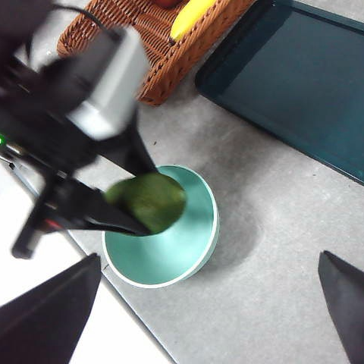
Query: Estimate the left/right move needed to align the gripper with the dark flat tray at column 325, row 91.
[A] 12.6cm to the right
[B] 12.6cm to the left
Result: A
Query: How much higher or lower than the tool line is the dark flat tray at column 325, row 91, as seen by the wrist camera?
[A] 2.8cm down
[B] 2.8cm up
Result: B
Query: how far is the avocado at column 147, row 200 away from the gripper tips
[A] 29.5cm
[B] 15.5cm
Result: B
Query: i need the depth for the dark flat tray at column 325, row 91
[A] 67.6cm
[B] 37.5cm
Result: B
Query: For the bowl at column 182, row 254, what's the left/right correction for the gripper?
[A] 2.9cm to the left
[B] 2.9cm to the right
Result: A
